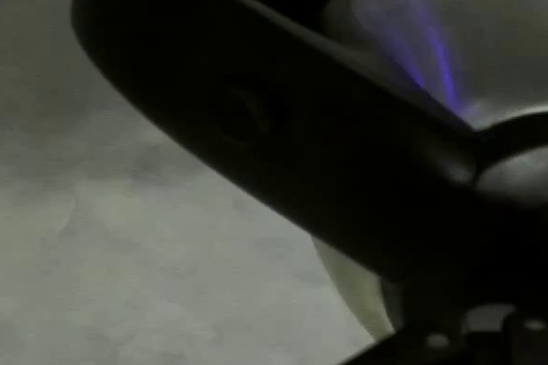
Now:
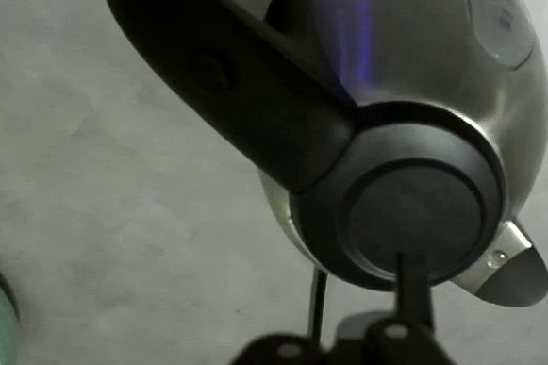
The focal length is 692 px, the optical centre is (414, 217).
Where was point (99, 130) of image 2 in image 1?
[91, 224]
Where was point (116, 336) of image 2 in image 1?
out of view
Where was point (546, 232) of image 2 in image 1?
out of view
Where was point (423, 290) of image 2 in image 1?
on the gripper
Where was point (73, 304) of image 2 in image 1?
out of view
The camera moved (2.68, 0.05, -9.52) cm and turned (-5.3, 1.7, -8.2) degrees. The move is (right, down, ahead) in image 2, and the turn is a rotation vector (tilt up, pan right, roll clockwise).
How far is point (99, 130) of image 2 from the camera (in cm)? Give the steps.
In image 1: (91, 224)
Lens distortion: small
Corrected for the turn = (91, 224) rotated by (5.3, -1.7, 8.2) degrees = (70, 111)
Parallax in x = 70 - 99 = -29 px
Pixels from centre = 70 - 414 = -344 px
Depth = (focal length * move right - pixels from centre * move ahead) / parallax = (692 * 2.68 - (-344) * (-9.52)) / (-29) = (1854.56 - 3274.88) / (-29) = -1420.32 / (-29) = 49.0 cm
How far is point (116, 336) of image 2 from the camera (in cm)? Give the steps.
In image 1: out of view, so can't triangulate
Depth by eye ~ 57.8 cm
